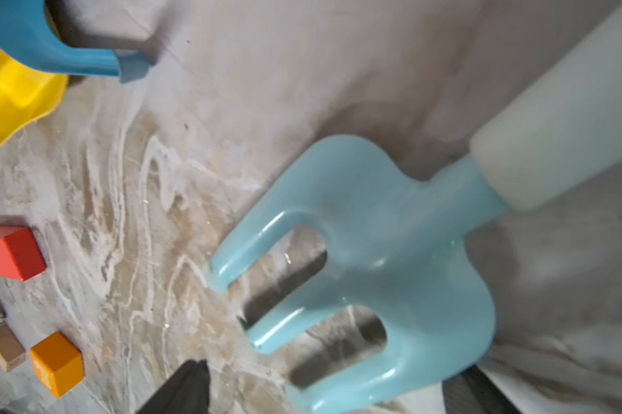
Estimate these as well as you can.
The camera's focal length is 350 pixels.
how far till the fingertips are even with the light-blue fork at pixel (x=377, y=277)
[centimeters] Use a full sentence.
The remaining forward travel before the fingers are even with the light-blue fork at pixel (x=377, y=277) is 1.0 cm.
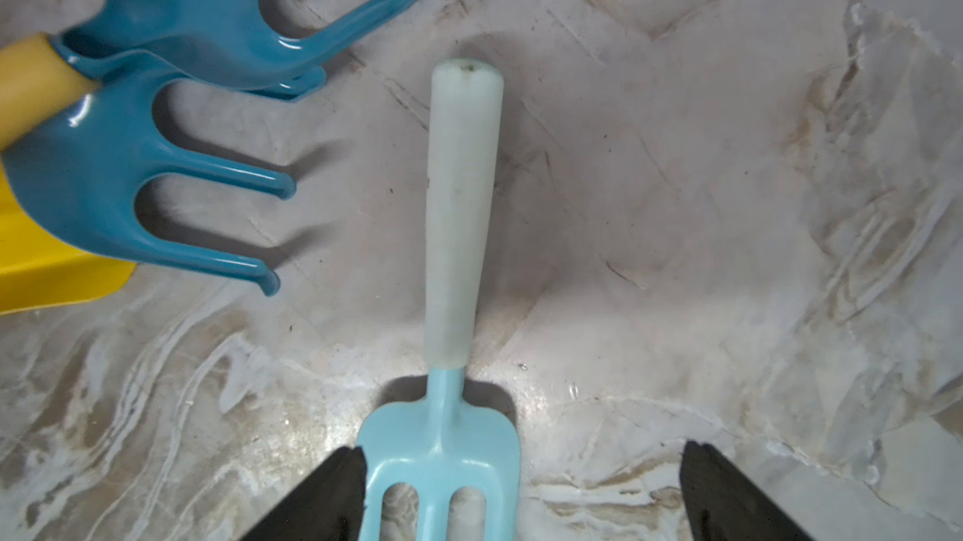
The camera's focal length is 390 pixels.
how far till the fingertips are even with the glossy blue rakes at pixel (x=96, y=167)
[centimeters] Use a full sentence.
The remaining forward travel before the fingers are even with the glossy blue rakes at pixel (x=96, y=167) is 6.8 cm.
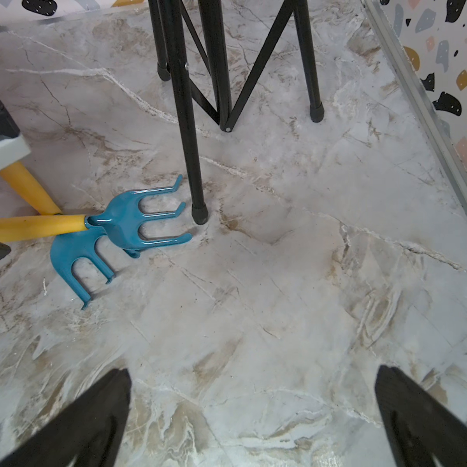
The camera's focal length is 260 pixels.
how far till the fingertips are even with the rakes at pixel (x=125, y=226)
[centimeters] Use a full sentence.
The remaining forward travel before the fingers are even with the rakes at pixel (x=125, y=226) is 20.3 cm.
